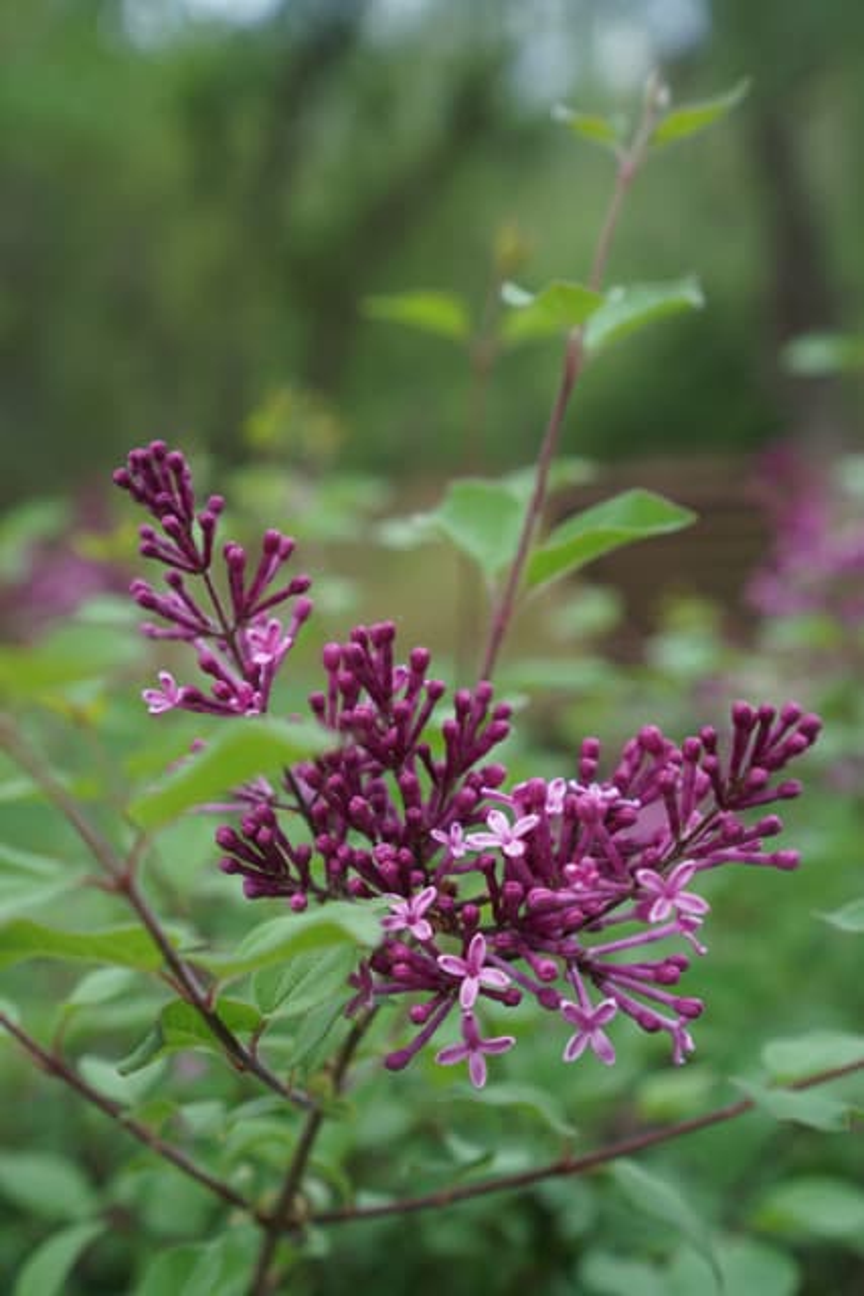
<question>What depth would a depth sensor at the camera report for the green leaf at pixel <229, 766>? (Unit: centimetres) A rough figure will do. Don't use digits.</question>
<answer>twenty-eight centimetres</answer>
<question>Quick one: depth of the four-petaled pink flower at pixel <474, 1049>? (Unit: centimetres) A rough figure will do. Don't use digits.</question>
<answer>thirty-three centimetres</answer>
